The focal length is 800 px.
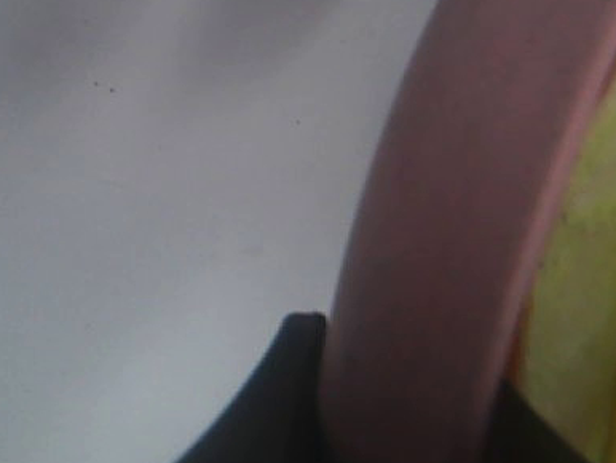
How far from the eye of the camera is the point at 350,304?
0.261ft

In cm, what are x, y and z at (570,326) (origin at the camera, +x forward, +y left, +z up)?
(12.6, -4.2, -1.5)

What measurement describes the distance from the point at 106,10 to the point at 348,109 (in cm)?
9.3

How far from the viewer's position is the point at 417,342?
2.92 inches

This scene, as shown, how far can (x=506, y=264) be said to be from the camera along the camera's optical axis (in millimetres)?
68

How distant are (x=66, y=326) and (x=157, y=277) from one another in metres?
0.028

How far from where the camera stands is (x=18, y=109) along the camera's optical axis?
203mm

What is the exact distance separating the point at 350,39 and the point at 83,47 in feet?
0.297

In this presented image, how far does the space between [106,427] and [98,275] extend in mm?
52

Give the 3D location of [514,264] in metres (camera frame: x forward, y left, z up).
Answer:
(0.068, -0.018, -0.003)

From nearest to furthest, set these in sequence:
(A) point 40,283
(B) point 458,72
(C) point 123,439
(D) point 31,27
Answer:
1. (B) point 458,72
2. (D) point 31,27
3. (A) point 40,283
4. (C) point 123,439

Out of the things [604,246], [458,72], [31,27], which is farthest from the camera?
[31,27]

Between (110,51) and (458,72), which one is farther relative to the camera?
(110,51)

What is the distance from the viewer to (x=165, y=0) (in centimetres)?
21.6

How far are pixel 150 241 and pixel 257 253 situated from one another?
41 millimetres

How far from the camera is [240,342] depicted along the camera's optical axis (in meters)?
0.278

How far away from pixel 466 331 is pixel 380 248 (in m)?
0.011

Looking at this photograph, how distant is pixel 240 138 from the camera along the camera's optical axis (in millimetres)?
247

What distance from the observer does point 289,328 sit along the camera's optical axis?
0.364 feet

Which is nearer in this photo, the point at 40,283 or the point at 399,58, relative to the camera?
the point at 40,283

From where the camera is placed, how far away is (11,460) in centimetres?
23.9

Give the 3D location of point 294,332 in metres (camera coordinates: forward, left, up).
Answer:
(0.109, 0.002, -0.014)

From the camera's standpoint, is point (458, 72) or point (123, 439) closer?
point (458, 72)
